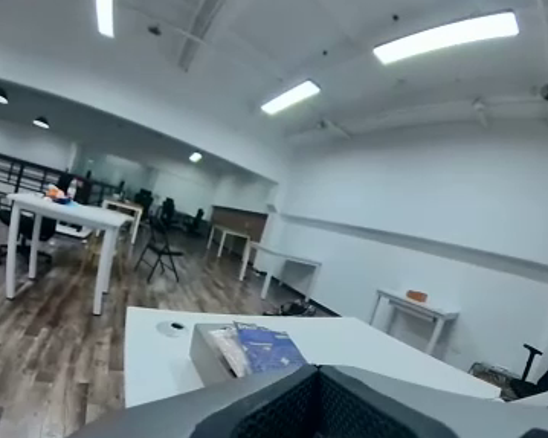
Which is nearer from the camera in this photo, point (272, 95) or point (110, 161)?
point (272, 95)

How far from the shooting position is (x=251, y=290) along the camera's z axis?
3551 mm

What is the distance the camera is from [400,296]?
2000 millimetres

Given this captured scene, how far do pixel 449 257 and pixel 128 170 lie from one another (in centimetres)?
669.2

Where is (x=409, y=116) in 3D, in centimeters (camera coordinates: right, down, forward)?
(186.5, -153.1, 286.3)

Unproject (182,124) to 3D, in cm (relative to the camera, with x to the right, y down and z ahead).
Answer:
(-167.5, -172.5, 410.1)

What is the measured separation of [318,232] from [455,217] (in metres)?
2.308

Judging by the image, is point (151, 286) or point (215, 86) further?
point (215, 86)

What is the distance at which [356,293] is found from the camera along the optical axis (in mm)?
3054

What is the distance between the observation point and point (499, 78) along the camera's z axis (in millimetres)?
1667

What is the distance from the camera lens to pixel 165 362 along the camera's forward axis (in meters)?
0.313

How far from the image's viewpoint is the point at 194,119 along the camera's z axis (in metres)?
4.192

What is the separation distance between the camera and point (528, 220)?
147.8cm

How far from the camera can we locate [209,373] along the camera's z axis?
0.887ft

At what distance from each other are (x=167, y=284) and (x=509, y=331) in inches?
152.50

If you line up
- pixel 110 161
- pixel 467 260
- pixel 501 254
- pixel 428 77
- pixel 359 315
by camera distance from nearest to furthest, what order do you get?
1. pixel 501 254
2. pixel 467 260
3. pixel 428 77
4. pixel 359 315
5. pixel 110 161

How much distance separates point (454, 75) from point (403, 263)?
7.908 ft

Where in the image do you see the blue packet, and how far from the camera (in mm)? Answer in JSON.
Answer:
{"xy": [270, 351], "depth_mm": 271}
